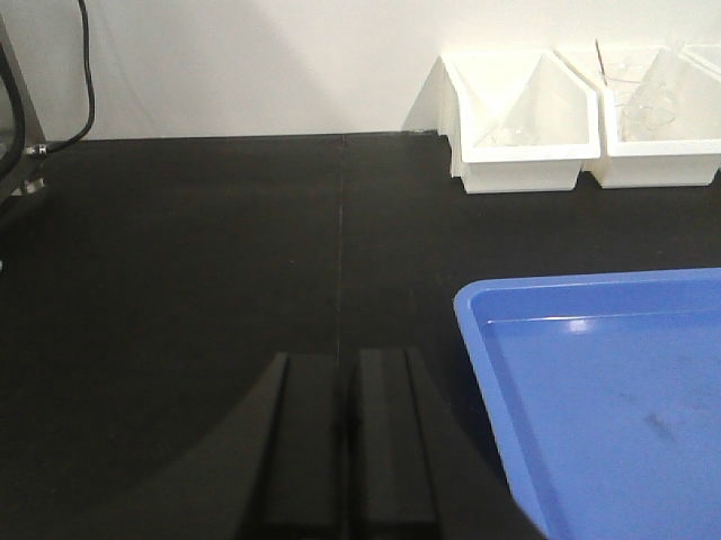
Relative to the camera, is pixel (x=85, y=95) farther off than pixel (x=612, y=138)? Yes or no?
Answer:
Yes.
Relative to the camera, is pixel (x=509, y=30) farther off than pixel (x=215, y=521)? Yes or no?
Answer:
Yes.
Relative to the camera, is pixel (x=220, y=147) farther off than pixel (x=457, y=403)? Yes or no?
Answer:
Yes.
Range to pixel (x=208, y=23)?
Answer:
74.3 cm.
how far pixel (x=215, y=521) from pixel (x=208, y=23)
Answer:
77.5 cm.
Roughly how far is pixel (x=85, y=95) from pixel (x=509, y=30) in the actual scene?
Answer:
60.0 cm.
